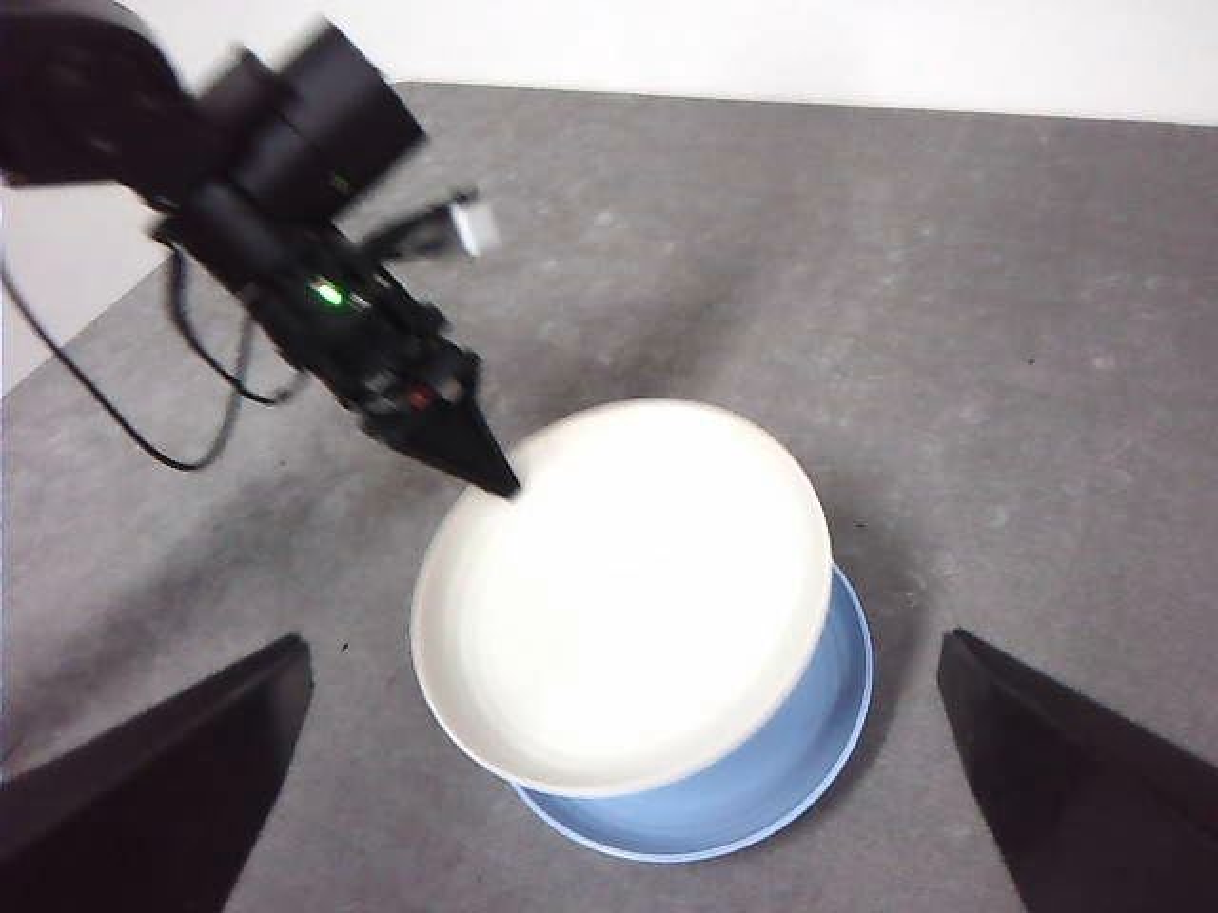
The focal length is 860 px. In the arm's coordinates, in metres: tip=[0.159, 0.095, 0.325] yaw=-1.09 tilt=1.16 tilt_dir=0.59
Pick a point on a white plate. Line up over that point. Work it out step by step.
White plate: at (619, 590)
Where the gripper would land: below the image
Offset right in the image ≈ -0.057 m
Offset up in the image ≈ 0.169 m
Image right, in the arm's axes = (cos(yaw), sin(yaw)) = (cos(-1.09), sin(-1.09)) = (0.462, -0.887)
Image up, in the arm's axes = (-sin(yaw), cos(yaw)) = (0.887, 0.462)
Move = offset right × image right + offset up × image up = -0.057 × (0.462, -0.887) + 0.169 × (0.887, 0.462) = (0.124, 0.129) m
Goal = tip + move = (0.159, 0.095) + (0.124, 0.129) = (0.283, 0.224) m
Distance to move = √(0.124² + 0.129²) = 0.179 m
Lined up before the move (within 0.02 m)? 0.179 ≥ 0.02, so no
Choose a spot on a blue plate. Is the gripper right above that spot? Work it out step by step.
Blue plate: at (838, 733)
Where the gripper would land: below the image
Offset right in the image ≈ 0.030 m
Offset up in the image ≈ 0.125 m
Image right, in the arm's axes = (cos(yaw), sin(yaw)) = (cos(-1.09), sin(-1.09)) = (0.462, -0.887)
Image up, in the arm's axes = (-sin(yaw), cos(yaw)) = (0.887, 0.462)
Move = offset right × image right + offset up × image up = 0.030 × (0.462, -0.887) + 0.125 × (0.887, 0.462) = (0.125, 0.031) m
Goal = tip + move = (0.159, 0.095) + (0.125, 0.031) = (0.284, 0.126) m
Distance to move = √(0.125² + 0.031²) = 0.129 m
Lined up (within 0.02 m)? 0.129 ≥ 0.02, so no
